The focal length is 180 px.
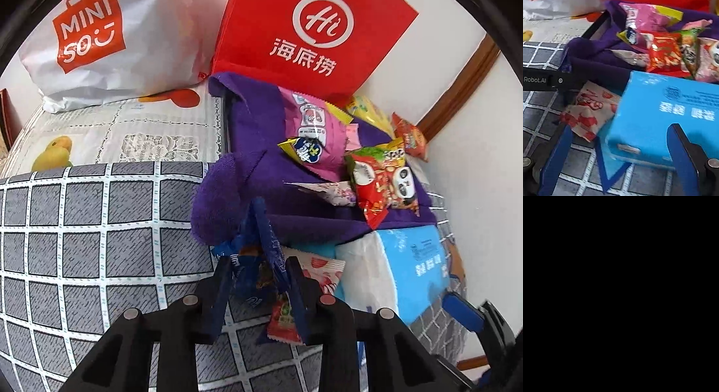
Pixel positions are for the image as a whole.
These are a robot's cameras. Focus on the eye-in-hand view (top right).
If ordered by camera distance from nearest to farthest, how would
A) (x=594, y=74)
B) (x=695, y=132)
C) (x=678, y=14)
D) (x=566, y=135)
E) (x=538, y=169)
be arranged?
(x=538, y=169), (x=566, y=135), (x=695, y=132), (x=594, y=74), (x=678, y=14)

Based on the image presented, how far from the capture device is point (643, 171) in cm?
18.4

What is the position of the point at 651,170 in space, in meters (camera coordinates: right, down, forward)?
(0.032, 0.077, 0.183)

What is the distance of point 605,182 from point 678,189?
0.248 feet

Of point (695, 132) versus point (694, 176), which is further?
point (695, 132)

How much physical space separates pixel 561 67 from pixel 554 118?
0.068 meters

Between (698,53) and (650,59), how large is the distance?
0.247 feet

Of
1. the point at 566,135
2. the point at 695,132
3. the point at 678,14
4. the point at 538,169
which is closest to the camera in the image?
the point at 538,169

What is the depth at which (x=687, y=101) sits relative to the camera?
16.1 cm

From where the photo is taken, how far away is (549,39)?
1.133ft

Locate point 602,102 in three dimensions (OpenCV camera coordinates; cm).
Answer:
(-2.3, 0.5, 22.3)

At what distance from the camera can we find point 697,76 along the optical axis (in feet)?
0.763

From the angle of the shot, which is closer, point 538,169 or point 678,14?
point 538,169

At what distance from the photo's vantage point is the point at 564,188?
174mm

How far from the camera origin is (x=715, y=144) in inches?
5.35

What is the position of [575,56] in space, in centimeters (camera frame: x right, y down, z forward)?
(-6.7, -6.0, 25.9)

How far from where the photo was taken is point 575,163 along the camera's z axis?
0.193 metres

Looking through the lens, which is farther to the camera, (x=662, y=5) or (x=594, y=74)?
(x=662, y=5)

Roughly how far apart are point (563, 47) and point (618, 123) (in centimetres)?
21.3

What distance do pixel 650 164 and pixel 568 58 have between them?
168 mm

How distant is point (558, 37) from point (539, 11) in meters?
0.132

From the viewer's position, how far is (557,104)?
0.245 m

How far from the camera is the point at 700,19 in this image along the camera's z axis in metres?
0.317
